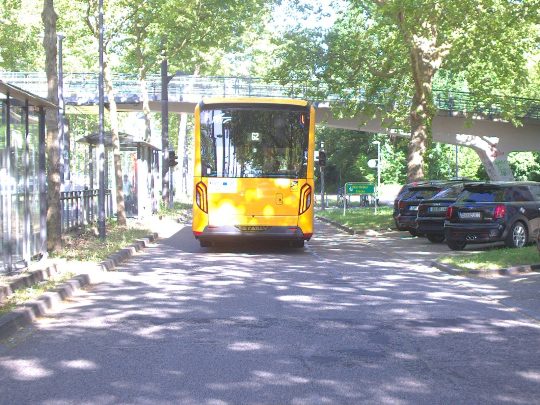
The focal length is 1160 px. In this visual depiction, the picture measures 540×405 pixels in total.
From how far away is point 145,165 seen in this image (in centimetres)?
4026

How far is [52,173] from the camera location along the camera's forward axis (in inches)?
690

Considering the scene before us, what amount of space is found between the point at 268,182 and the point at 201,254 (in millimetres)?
2404

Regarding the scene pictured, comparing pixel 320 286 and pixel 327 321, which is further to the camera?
pixel 320 286

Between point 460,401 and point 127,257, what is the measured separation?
13.7m

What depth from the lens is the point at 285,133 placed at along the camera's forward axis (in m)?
23.4

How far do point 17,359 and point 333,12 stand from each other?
35150 millimetres

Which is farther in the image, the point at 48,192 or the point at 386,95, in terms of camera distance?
the point at 386,95

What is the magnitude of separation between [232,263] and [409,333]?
398 inches

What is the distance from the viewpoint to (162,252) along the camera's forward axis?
24.7 meters

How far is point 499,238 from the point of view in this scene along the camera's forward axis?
934 inches

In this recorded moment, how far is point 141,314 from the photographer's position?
13.4 m

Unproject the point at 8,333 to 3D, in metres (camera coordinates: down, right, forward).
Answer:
(1.21, -2.43, 10.75)

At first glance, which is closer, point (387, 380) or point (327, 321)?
point (387, 380)

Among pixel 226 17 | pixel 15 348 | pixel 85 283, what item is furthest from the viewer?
pixel 226 17

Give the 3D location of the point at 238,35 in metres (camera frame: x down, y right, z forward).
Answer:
(-6.34, -1.20, 44.07)

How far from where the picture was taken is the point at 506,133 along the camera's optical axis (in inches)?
2327

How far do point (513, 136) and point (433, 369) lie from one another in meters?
50.8

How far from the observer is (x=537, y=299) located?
14977 millimetres

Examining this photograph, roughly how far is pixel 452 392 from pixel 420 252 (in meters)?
16.4

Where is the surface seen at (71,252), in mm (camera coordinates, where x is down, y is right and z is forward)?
(869, -3440, 20068)

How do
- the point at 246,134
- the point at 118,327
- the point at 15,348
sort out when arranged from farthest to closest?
the point at 246,134 > the point at 118,327 > the point at 15,348

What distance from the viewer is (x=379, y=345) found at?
36.1ft
